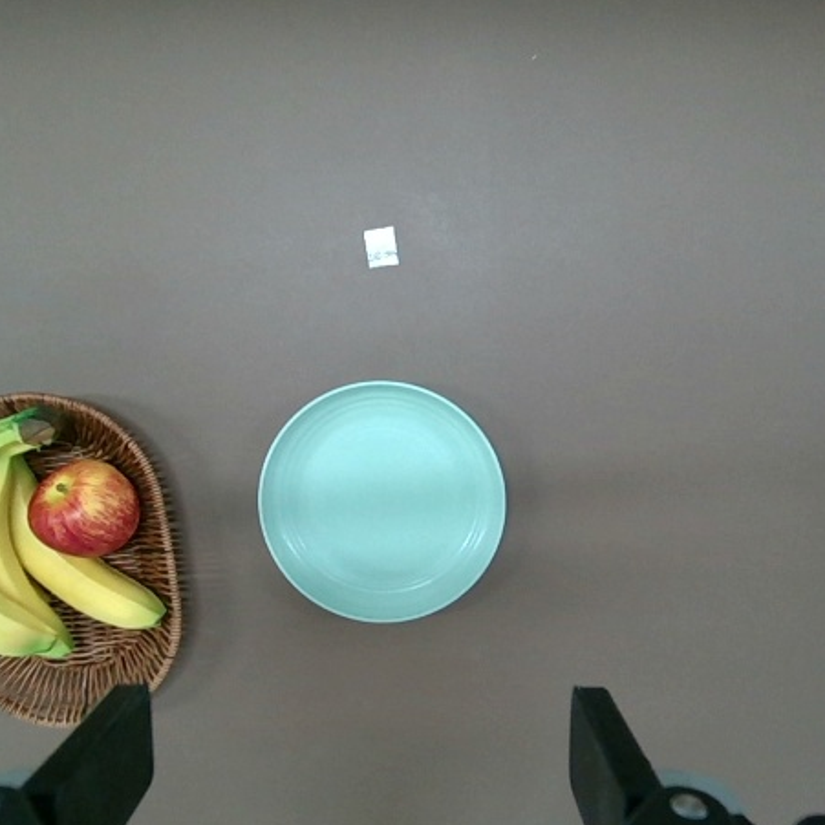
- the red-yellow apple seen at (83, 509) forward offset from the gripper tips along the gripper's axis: 14 in.
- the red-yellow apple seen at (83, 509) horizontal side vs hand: Left.
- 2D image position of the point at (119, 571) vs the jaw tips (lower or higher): Higher.
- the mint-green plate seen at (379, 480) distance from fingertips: 17 in.
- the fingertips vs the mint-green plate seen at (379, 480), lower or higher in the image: Lower.
